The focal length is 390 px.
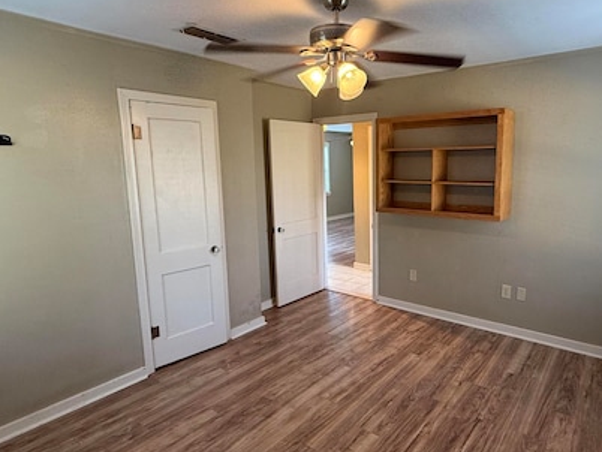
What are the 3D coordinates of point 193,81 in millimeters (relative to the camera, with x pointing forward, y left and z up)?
(3249, 817, 1163)

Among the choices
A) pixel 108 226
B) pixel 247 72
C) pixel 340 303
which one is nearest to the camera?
pixel 108 226

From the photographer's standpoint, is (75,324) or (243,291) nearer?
(75,324)

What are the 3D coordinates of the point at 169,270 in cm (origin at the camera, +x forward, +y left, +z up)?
(326, 99, -34)

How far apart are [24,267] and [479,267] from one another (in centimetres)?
344

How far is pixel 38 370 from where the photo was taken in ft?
8.88

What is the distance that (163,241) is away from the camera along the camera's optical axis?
321 centimetres

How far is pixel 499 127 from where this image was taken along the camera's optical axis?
2.97 m

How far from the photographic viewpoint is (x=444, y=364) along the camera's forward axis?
117 inches

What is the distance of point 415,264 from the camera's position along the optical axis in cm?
395

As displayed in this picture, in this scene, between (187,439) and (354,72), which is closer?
(354,72)

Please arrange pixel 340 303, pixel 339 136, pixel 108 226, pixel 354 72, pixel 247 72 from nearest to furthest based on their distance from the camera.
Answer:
pixel 354 72 < pixel 108 226 < pixel 247 72 < pixel 340 303 < pixel 339 136

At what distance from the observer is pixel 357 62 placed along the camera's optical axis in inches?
124

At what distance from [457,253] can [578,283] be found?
3.48ft

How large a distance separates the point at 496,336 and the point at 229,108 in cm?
317

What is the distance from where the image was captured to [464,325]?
3.61 metres

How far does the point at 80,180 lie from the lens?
9.06 ft

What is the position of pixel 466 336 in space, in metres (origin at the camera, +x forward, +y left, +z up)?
(3.40, -1.56, -1.02)

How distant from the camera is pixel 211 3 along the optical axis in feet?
7.10

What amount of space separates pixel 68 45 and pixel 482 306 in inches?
149

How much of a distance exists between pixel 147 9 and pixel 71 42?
0.68m

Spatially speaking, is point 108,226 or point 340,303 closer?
point 108,226

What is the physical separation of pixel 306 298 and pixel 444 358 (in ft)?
6.34
